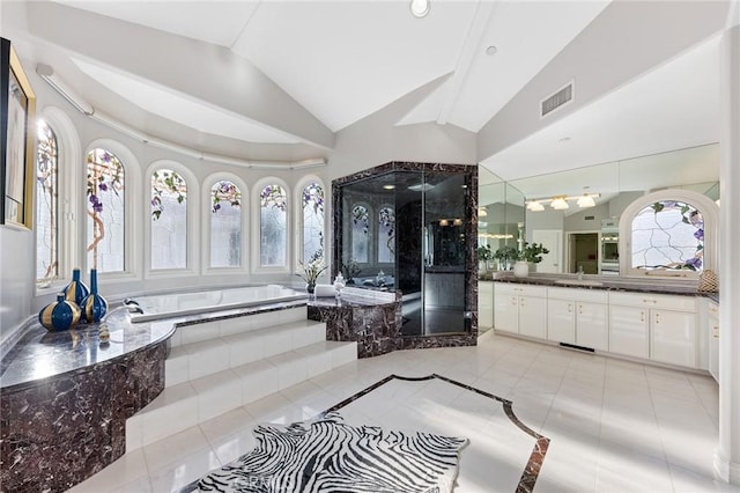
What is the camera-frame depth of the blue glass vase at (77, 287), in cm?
232.2
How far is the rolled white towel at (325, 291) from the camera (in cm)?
397.5
